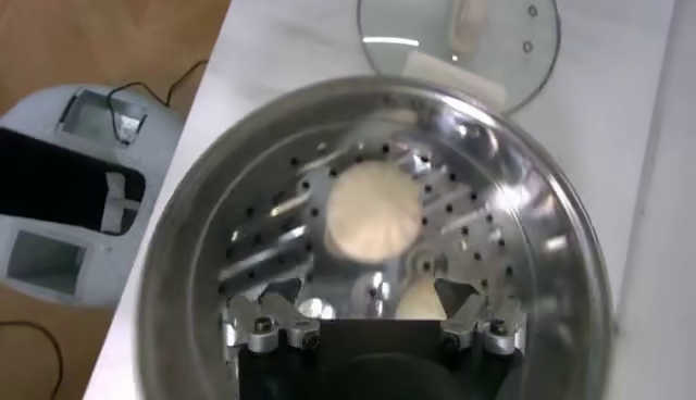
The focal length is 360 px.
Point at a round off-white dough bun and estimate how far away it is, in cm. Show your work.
Pixel: (373, 208)
Endpoints: (374, 161), (374, 263)
Apparent size = 263 − 161 = 102 px
Real size ≈ 7.7 cm
Distance from the camera = focal length × real size / apparent size = 360 × 7.7 / 102 = 27.2 cm
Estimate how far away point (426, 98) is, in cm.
25.0
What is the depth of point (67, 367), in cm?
106.2
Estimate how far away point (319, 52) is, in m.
0.464
